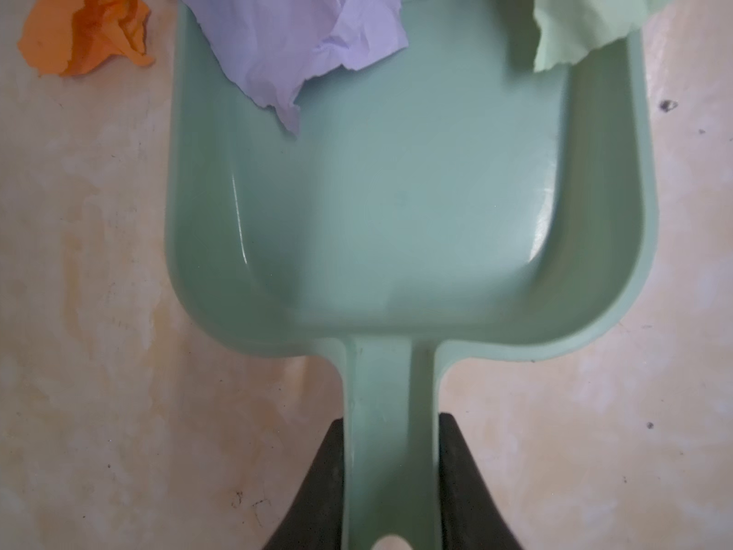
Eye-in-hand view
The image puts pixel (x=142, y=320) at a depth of 6.1 inches.
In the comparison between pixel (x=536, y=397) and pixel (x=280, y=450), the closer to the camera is pixel (x=536, y=397).
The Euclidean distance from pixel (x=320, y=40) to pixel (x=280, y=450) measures 6.3 inches.
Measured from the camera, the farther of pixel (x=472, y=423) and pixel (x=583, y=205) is pixel (x=472, y=423).
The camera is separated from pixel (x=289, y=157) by 4.7 inches.
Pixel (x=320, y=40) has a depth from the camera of 4.0 inches.
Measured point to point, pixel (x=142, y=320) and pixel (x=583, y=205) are 7.5 inches apart.
